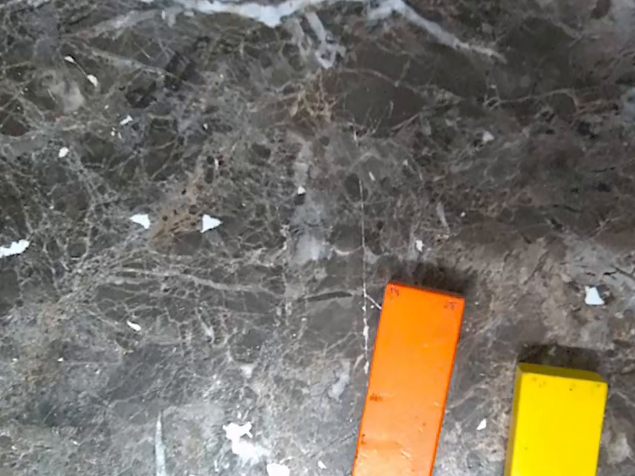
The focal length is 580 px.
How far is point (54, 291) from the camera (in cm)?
23.7
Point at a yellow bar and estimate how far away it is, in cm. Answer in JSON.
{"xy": [558, 416], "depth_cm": 20.6}
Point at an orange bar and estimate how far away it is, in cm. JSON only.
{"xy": [420, 320], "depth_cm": 20.8}
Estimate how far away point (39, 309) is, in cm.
23.9
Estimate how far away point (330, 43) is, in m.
0.219
